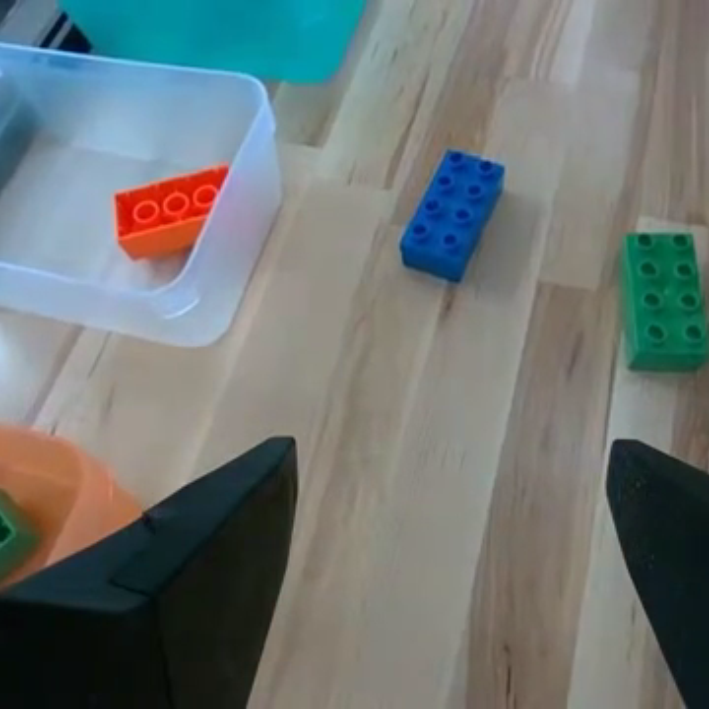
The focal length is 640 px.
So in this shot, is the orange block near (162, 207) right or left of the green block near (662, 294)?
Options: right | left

left

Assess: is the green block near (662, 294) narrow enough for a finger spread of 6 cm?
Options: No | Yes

Yes

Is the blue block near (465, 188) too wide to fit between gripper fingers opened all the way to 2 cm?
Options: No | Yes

Yes

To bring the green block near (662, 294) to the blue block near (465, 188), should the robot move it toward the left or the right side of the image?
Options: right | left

left

